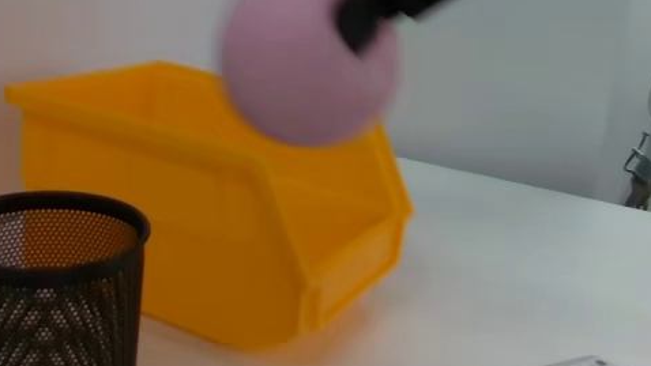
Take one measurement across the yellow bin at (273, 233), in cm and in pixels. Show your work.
Physical size ≈ 23.9 cm
Edge pixels: (23, 148), (394, 265)
Apparent size = sqrt((394 - 23)^2 + (265 - 148)^2) = 389 px
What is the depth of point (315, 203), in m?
0.561
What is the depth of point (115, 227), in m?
0.384
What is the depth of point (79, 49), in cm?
64.1
